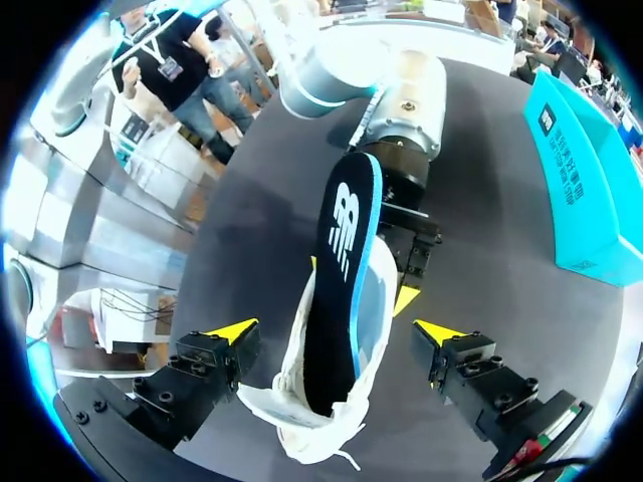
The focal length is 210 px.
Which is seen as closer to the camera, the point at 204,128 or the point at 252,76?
the point at 204,128

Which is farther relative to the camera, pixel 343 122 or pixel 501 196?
pixel 343 122

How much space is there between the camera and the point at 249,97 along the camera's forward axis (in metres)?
1.555

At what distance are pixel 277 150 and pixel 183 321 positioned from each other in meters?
0.386

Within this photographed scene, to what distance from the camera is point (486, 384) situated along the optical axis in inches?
1.77

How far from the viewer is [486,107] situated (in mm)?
289

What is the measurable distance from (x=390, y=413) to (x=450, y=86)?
2.042ft

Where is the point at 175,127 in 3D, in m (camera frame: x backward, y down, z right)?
(-0.705, -0.607, -0.813)

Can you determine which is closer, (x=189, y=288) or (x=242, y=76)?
(x=189, y=288)

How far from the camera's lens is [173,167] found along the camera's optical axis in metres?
0.775

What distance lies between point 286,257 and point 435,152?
0.803 feet

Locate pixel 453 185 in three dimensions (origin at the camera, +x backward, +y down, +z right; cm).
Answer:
(-26.5, -9.0, 17.1)

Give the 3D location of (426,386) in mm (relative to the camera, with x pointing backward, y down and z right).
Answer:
(-201, 170, 111)

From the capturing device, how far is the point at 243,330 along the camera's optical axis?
0.095 meters

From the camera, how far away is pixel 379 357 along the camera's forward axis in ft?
0.473

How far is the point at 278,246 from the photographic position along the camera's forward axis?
0.999 feet

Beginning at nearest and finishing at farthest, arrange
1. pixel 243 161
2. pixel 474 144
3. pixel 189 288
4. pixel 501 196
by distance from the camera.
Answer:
pixel 501 196 < pixel 474 144 < pixel 189 288 < pixel 243 161

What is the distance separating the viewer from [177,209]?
87.5 cm

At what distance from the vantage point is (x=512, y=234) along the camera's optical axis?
0.727ft

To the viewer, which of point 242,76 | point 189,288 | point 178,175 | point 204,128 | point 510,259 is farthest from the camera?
point 242,76

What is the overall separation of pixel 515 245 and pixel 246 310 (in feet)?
1.325

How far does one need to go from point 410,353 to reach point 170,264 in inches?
27.88

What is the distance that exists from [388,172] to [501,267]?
0.207m
